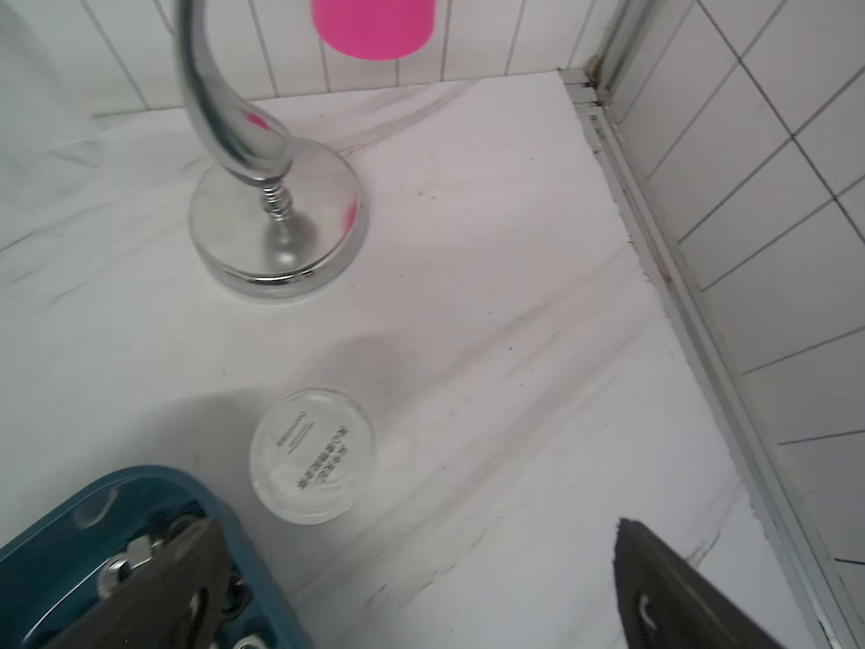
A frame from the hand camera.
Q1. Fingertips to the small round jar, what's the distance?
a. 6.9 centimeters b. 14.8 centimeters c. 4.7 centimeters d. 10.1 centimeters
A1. b

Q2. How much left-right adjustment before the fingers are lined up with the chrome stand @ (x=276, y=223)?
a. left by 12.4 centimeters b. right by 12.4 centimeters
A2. a

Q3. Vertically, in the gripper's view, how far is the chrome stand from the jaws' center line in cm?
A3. up by 0.4 centimeters

